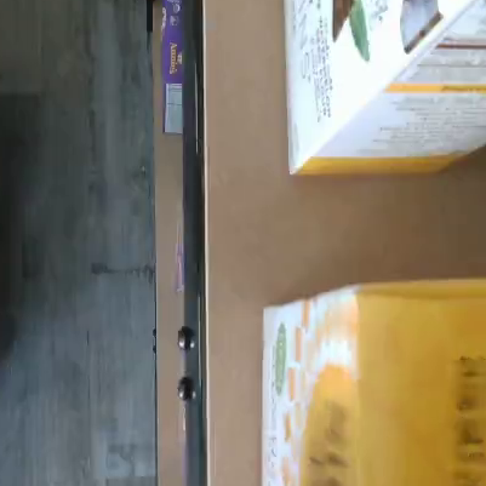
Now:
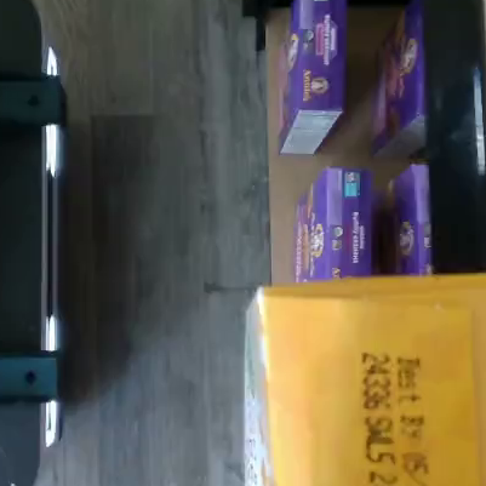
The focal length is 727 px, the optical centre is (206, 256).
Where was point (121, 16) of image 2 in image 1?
out of view
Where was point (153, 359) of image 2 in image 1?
[37, 341]
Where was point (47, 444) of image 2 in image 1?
out of view
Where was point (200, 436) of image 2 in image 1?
[85, 419]
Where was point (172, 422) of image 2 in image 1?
[56, 405]
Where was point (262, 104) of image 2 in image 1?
[152, 86]
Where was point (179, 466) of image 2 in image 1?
[63, 449]
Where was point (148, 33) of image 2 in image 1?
[36, 10]
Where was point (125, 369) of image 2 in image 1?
[8, 351]
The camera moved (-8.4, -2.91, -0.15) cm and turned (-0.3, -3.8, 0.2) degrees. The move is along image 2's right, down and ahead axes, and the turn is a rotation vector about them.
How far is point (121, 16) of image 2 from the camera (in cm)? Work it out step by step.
Same point in image 1: out of view, so can't triangulate
Estimated depth ≈ 101.1 cm
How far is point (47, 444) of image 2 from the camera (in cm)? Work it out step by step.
Same point in image 1: out of view, so can't triangulate
Estimated depth ≈ 65.1 cm
